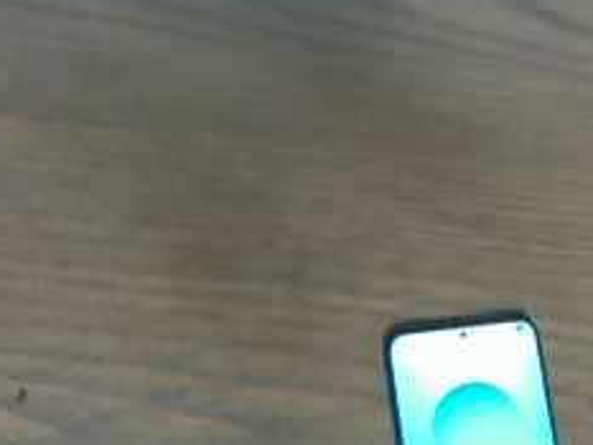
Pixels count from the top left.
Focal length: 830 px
- How far into the scene is pixel x=95, y=49, counting from the camera? I need it in millimetres.
- 424 mm from the camera.
- What distance separates pixel x=436, y=298 from the camera? I need it in millimetres.
- 396 mm or so.
- Please determine how far apart pixel x=436, y=298 and pixel x=370, y=230 are. I need it in millimetres.
- Best guess: 46 mm.
- Depth of pixel x=370, y=230 from the viewer? I need it in millimetres.
- It's about 405 mm away.
